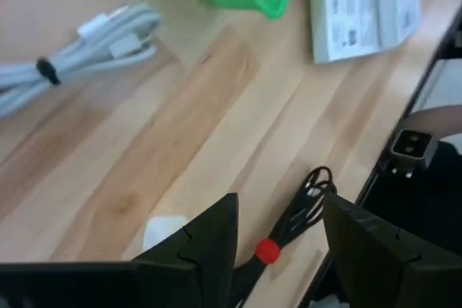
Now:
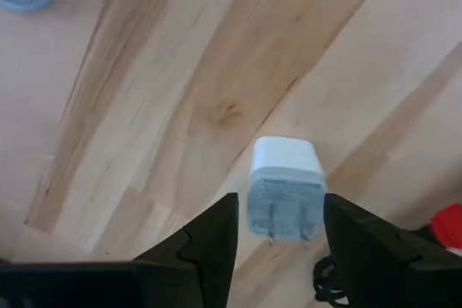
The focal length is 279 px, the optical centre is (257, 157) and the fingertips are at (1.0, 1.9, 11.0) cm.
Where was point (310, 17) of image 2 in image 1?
[183, 141]
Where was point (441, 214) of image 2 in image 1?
[260, 245]
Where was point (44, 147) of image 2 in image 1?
out of view
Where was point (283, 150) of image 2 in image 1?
[166, 224]
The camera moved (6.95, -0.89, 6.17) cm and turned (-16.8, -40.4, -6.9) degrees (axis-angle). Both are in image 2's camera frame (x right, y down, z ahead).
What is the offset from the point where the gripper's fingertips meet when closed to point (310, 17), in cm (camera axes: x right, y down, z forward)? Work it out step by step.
In image 1: (183, 141)
Lens distortion: small
With the camera's turn undone = (183, 141) rotated by (16.8, 40.4, 6.9) degrees = (403, 50)
Shift in x = 403 - 310 = 93 px
Pixels from centre = 403 - 257 = 146 px
Depth = (focal length * move right - pixels from centre * move ahead) / shift = (279 * 6.95 - 146 * 6.17) / 93 = (1939.05 - 900.82) / 93 = 1038.23 / 93 = 11.2 cm
Right of the camera = (x - centre x) * depth / focal length = (310 - 257) * 11.2 / 279 = 2.1 cm
Down from the camera = (y - centre y) * depth / focal length = (17 - 157) * 11.2 / 279 = -5.6 cm
Offset = (right, down, depth) - fingertips = (2.1, -5.6, 11.2) - (1.0, 1.9, 11.0) = (1.1, -7.5, 0.2) cm
If I closed now, would that point be between the fingertips? no
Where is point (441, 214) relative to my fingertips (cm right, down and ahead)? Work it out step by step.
In image 1: (260, 245)
Lens distortion: small
With the camera's turn undone = (260, 245) rotated by (16.8, 40.4, 6.9) degrees = (483, 184)
Shift in x = 483 - 441 = 42 px
Pixels from centre = 483 - 257 = 226 px
Depth = (focal length * move right - pixels from centre * move ahead) / shift = (279 * 6.95 - 226 * 6.17) / 42 = (1939.05 - 1394.42) / 42 = 544.63 / 42 = 13.0 cm
Right of the camera ≈ 8.7 cm
Down from the camera ≈ 2.7 cm
Offset = (right, down, depth) - fingertips = (8.7, 2.7, 13.0) - (1.0, 1.9, 11.0) = (7.7, 0.8, 2.0) cm
If I closed now, would that point be between the fingertips? no
